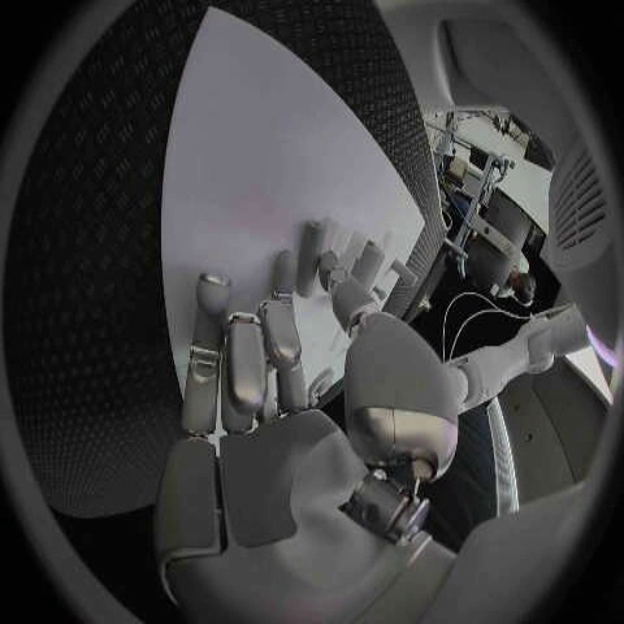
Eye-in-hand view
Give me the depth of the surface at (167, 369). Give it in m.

0.112

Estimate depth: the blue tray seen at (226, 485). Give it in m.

blue tray not visible

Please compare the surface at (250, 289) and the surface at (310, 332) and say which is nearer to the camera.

surface at (250, 289)

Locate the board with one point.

(285, 142)

